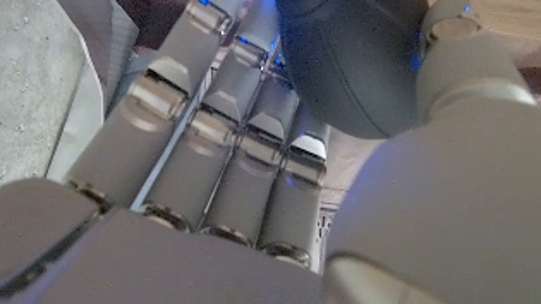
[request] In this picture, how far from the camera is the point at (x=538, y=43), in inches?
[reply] ~18.1 inches
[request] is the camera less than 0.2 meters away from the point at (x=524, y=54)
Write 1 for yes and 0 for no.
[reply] 0
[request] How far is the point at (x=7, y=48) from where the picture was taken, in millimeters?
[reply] ~430 millimeters
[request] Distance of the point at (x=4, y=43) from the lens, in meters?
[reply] ~0.424 meters
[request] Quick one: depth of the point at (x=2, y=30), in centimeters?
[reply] ~41.8 centimeters
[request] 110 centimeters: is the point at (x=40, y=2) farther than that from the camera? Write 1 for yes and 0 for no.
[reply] 0
